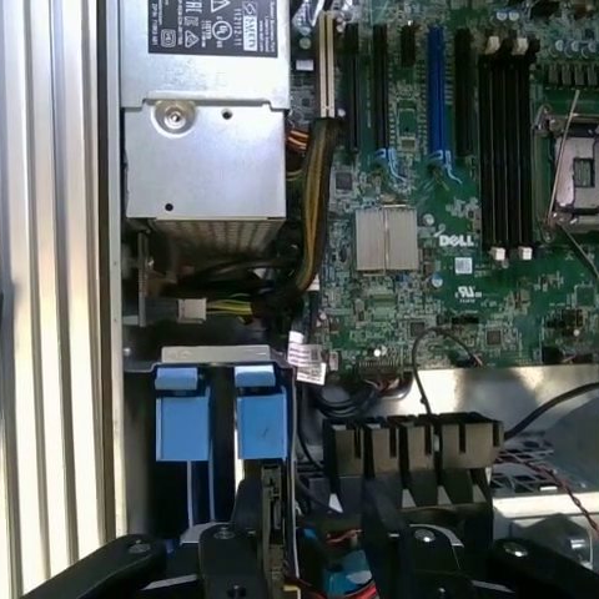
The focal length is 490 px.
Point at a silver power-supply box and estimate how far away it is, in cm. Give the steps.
Location: (205, 63)
Edges: (125, 127), (283, 127)
Size in pixels = 283 - 125 = 158 px
Real size: about 6.1 cm
Distance from the camera = focal length * real size / size in pixels = 490 * 6.1 / 158 = 18.9 cm
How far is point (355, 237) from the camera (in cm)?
33.4
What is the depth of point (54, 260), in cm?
34.5
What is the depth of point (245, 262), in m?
0.254
